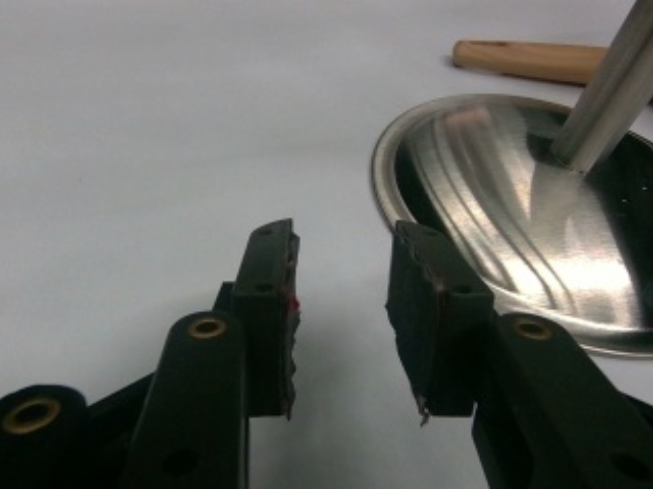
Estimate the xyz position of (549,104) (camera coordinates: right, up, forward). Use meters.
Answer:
(0.111, 0.069, 0.226)

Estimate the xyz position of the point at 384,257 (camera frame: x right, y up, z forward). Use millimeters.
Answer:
(20, -5, 157)

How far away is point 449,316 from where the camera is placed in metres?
0.075

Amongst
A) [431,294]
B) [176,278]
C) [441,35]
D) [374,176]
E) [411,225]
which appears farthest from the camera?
[441,35]

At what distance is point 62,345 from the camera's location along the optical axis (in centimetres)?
12.3

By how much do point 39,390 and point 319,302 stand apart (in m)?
0.091

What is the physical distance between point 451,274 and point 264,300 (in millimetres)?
34

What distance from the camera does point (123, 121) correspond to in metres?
0.195

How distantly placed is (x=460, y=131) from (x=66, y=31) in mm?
226

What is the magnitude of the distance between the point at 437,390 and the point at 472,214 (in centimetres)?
10.4

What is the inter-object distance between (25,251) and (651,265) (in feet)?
0.710

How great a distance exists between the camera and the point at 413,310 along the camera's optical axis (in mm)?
87

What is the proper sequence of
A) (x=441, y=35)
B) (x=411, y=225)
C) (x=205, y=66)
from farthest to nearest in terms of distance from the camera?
(x=441, y=35)
(x=205, y=66)
(x=411, y=225)

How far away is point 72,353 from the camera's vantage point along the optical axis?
0.121 m

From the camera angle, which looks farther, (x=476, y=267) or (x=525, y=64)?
(x=525, y=64)

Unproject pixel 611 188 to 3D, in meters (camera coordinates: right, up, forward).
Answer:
(0.114, 0.022, 0.183)

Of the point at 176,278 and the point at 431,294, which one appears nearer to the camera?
the point at 431,294

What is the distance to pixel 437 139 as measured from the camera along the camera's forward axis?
20.0 cm

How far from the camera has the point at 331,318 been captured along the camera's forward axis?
138 millimetres

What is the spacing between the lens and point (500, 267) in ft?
0.507

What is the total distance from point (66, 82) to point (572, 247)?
23.6 centimetres

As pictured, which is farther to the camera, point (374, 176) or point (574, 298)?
point (374, 176)

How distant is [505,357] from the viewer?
0.067 metres
